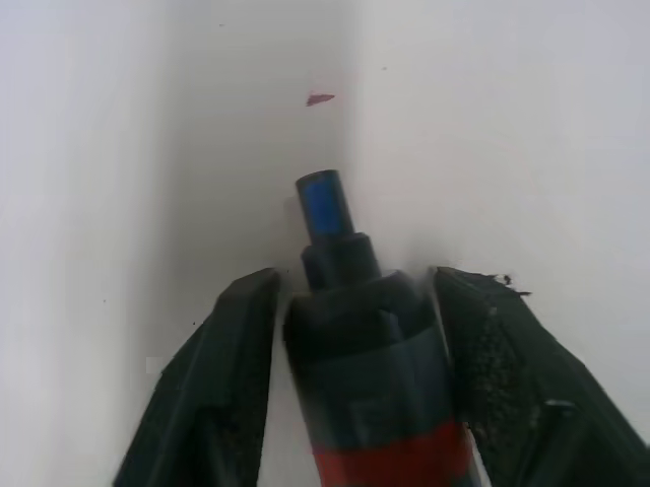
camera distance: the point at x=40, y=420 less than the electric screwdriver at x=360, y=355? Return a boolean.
false

